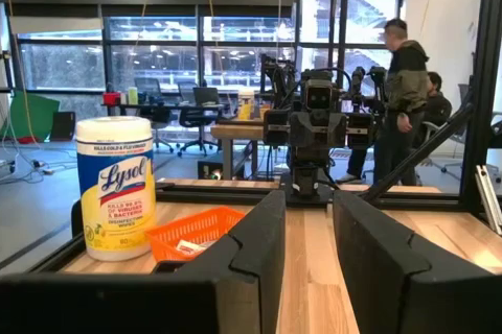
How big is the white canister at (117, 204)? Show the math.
Physical span ≈ 22.3 cm
Edges: (113, 116), (121, 260)
Span in the image = √((121 − 113)² + (260 − 116)²) = 144 px
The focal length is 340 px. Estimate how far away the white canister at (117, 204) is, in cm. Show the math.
Depth = focal length × physical span ÷ span in the image = 340 × 22.3 ÷ 144 = 52.7 cm
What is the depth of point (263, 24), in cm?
455.8
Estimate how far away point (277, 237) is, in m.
0.076
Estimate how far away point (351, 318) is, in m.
0.406
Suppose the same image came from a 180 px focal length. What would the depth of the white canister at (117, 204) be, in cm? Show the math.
Depth = focal length × physical span ÷ span in the image = 180 × 22.3 ÷ 144 = 27.9 cm
